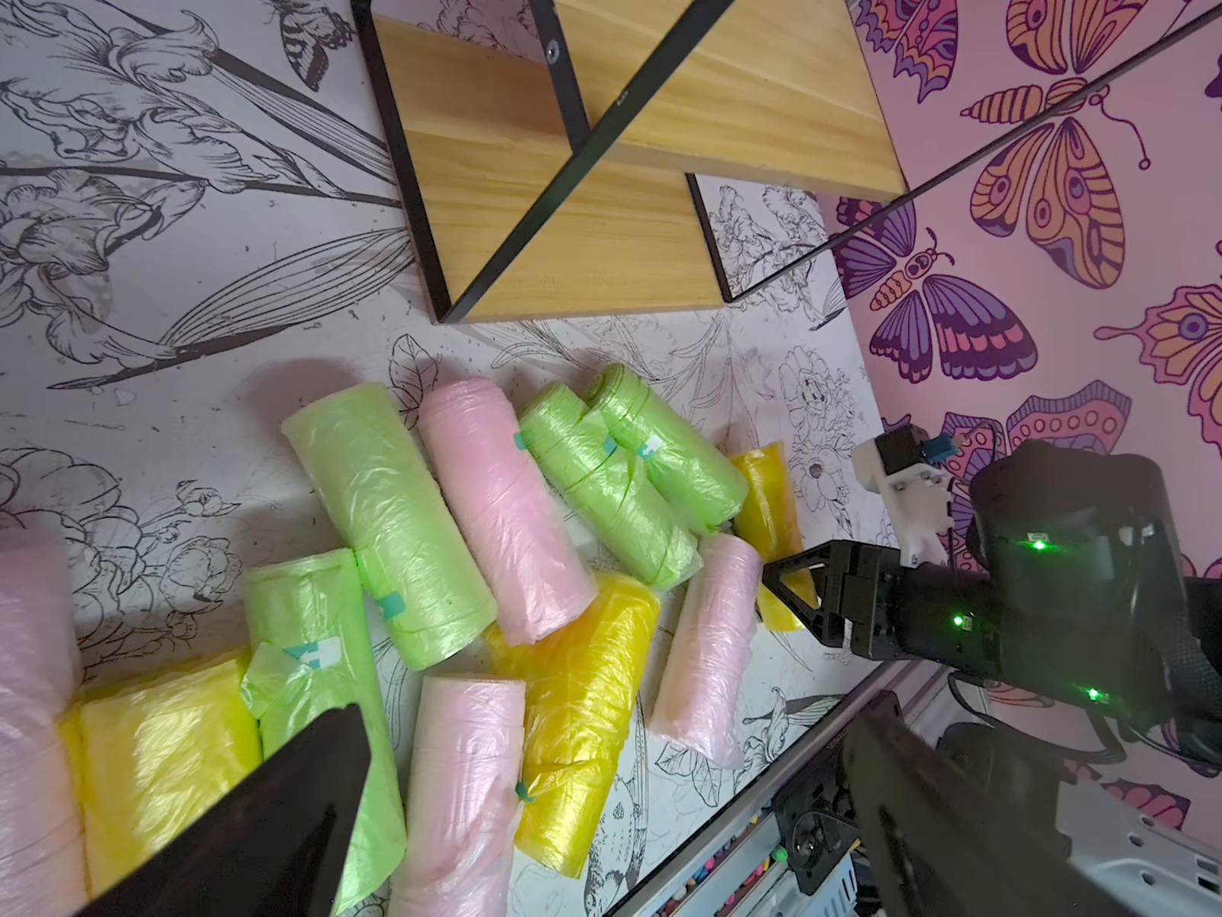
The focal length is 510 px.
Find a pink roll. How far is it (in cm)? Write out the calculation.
Position in the image: (494, 488)
Edge pixels: (445, 387), (559, 628)
Span in the image = √((559 − 445)² + (628 − 387)²) = 267 px
Physical span ≈ 13.6 cm
Depth = focal length × physical span / span in the image = 510 × 13.6 / 267 = 26.0 cm
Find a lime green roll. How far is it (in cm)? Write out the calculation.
Position in the image: (698, 482)
Edge pixels: (599, 375), (731, 517)
Span in the image = √((731 − 599)² + (517 − 375)²) = 194 px
Physical span ≈ 13.7 cm
Depth = focal length × physical span / span in the image = 510 × 13.7 / 194 = 36.0 cm
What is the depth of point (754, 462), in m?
0.42
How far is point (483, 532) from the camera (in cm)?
27.2
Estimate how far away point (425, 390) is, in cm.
31.2
